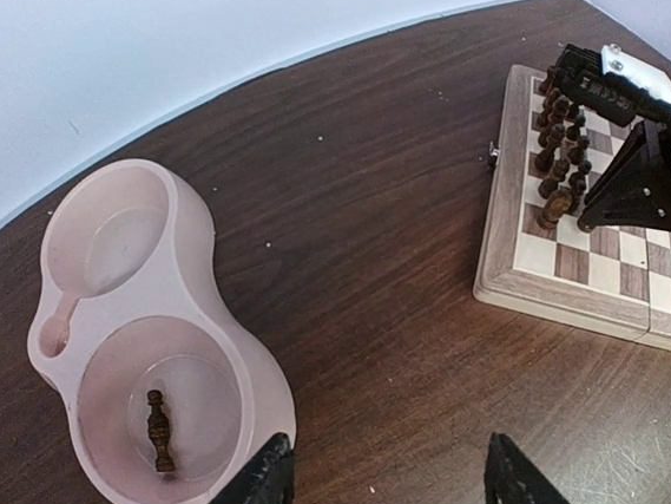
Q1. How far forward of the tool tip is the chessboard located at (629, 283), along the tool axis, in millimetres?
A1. 180 millimetres

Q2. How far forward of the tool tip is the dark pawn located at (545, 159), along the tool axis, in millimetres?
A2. 263 millimetres

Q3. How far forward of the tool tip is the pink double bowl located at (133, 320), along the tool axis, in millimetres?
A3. 119 millimetres

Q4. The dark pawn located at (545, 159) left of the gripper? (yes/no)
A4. no

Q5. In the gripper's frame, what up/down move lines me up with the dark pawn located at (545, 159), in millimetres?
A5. up: 25 millimetres

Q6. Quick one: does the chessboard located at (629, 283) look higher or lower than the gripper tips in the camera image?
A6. higher

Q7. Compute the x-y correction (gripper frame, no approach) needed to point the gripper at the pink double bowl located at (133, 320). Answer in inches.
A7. left: 6.6 inches, down: 1.9 inches

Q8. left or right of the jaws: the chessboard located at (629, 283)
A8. right

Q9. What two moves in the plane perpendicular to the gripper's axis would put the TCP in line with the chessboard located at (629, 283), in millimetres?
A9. right: 191 millimetres, down: 53 millimetres

